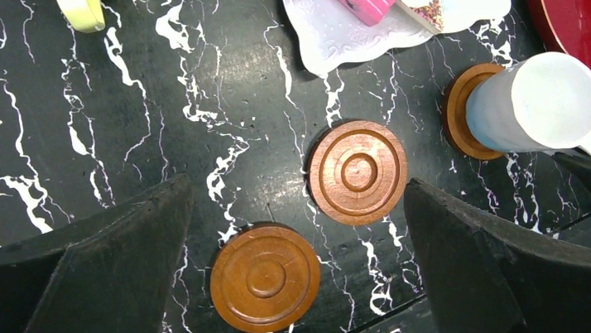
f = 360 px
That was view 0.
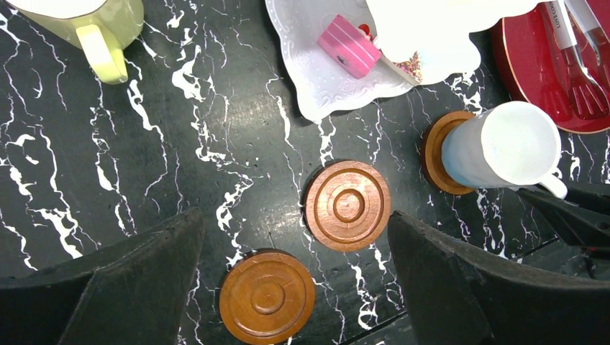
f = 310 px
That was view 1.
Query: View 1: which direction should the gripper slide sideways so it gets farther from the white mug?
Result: Left.
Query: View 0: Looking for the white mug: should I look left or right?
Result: Right.
